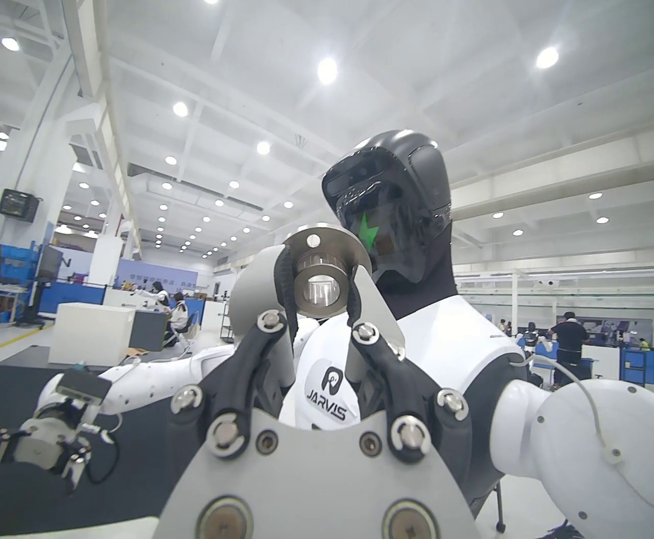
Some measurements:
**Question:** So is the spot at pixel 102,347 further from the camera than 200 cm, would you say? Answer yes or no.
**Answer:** No

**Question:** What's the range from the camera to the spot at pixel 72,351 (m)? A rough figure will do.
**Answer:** 0.94 m

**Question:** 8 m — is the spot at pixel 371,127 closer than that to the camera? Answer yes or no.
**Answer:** Yes

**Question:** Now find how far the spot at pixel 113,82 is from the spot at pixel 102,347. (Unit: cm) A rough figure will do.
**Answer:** 546 cm

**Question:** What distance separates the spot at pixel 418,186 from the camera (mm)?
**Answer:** 310 mm

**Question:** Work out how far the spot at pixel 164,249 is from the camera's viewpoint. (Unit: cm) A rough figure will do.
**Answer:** 718 cm

